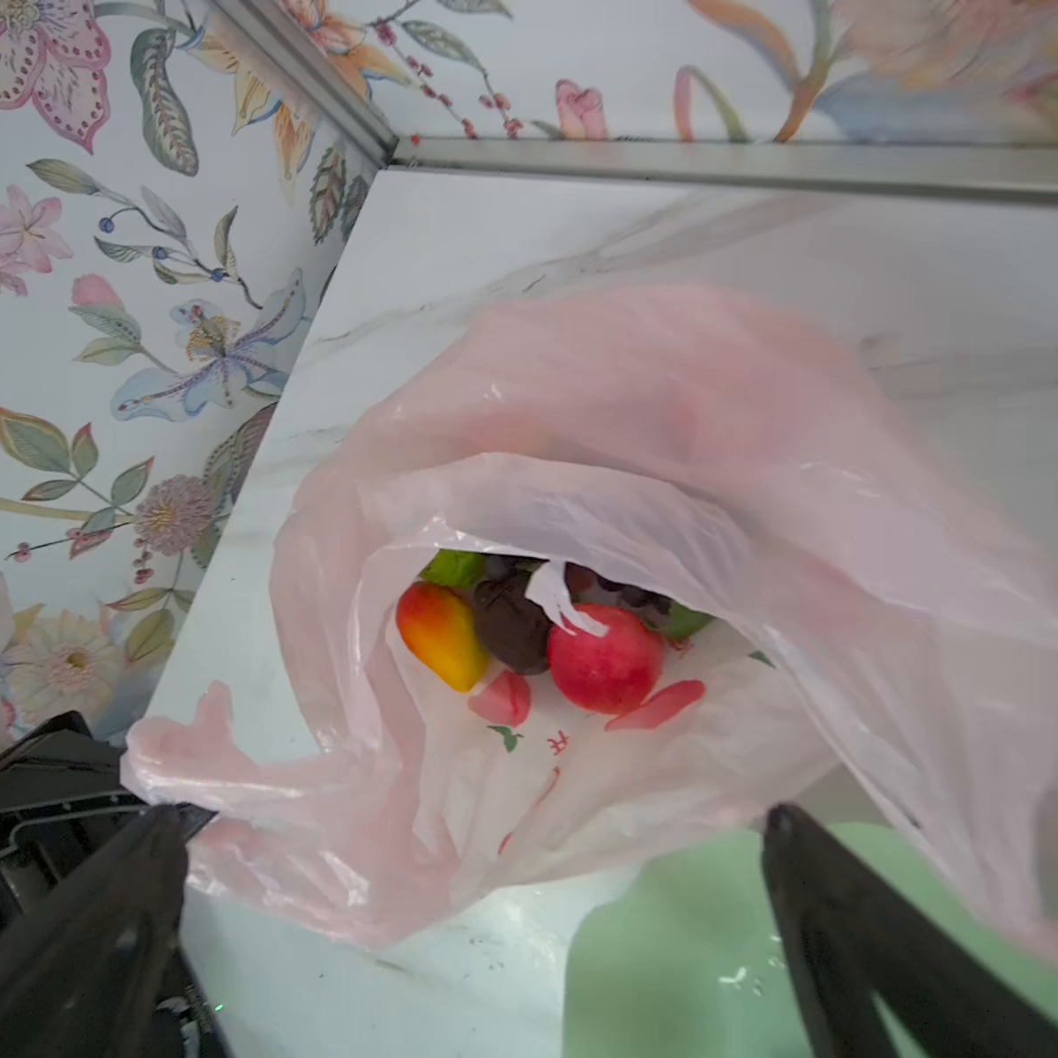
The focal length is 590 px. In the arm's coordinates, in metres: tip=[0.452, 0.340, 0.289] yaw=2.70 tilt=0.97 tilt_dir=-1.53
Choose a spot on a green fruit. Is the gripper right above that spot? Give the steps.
Green fruit: pixel (456, 567)
Spot straight below the gripper: (715, 772)
Offset right in the picture ≈ -0.165 m
Offset up in the picture ≈ 0.115 m
Picture right, in the arm's axes = (cos(yaw), sin(yaw)) = (cos(2.70), sin(2.70)) = (-0.904, 0.427)
Picture up, in the arm's axes = (-sin(yaw), cos(yaw)) = (-0.427, -0.904)
Move = offset right × picture right + offset up × picture up = -0.165 × (-0.904, 0.427) + 0.115 × (-0.427, -0.904) = (0.100, -0.174) m
Goal = tip + move = (0.452, 0.340) + (0.100, -0.174) = (0.552, 0.166) m
Length of the move = √(0.100² + (-0.174)²) = 0.201 m
Lined up (within 0.02 m)? 0.201 ≥ 0.02, so no
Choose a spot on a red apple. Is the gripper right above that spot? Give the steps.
Red apple: pixel (607, 654)
Spot straight below the gripper: (715, 772)
Offset right in the picture ≈ -0.055 m
Offset up in the picture ≈ 0.050 m
Picture right, in the arm's axes = (cos(yaw), sin(yaw)) = (cos(2.70), sin(2.70)) = (-0.904, 0.427)
Picture up, in the arm's axes = (-sin(yaw), cos(yaw)) = (-0.427, -0.904)
Move = offset right × picture right + offset up × picture up = -0.055 × (-0.904, 0.427) + 0.050 × (-0.427, -0.904) = (0.028, -0.069) m
Goal = tip + move = (0.452, 0.340) + (0.028, -0.069) = (0.480, 0.271) m
Length of the move = √(0.028² + (-0.069)²) = 0.074 m
Lined up (within 0.02 m)? 0.074 ≥ 0.02, so no
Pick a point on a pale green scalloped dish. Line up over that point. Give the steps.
Pale green scalloped dish: pixel (669, 962)
Spot straight below the gripper: (715, 772)
Offset right in the picture ≈ -0.048 m
Offset up in the picture ≈ -0.085 m
Picture right, in the arm's axes = (cos(yaw), sin(yaw)) = (cos(2.70), sin(2.70)) = (-0.904, 0.427)
Picture up, in the arm's axes = (-sin(yaw), cos(yaw)) = (-0.427, -0.904)
Move = offset right × picture right + offset up × picture up = -0.048 × (-0.904, 0.427) + (-0.085) × (-0.427, -0.904) = (0.080, 0.056) m
Goal = tip + move = (0.452, 0.340) + (0.080, 0.056) = (0.532, 0.396) m
Length of the move = √(0.080² + 0.056²) = 0.098 m
Lined up before the move (within 0.02 m)? 0.098 ≥ 0.02, so no
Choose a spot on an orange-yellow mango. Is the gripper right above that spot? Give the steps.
Orange-yellow mango: pixel (441, 636)
Spot straight below the gripper: (715, 772)
Offset right in the picture ≈ -0.178 m
Offset up in the picture ≈ 0.072 m
Picture right, in the arm's axes = (cos(yaw), sin(yaw)) = (cos(2.70), sin(2.70)) = (-0.904, 0.427)
Picture up, in the arm's axes = (-sin(yaw), cos(yaw)) = (-0.427, -0.904)
Move = offset right × picture right + offset up × picture up = -0.178 × (-0.904, 0.427) + 0.072 × (-0.427, -0.904) = (0.130, -0.141) m
Goal = tip + move = (0.452, 0.340) + (0.130, -0.141) = (0.582, 0.199) m
Length of the move = √(0.130² + (-0.141)²) = 0.192 m
Lined up (within 0.02 m)? 0.192 ≥ 0.02, so no
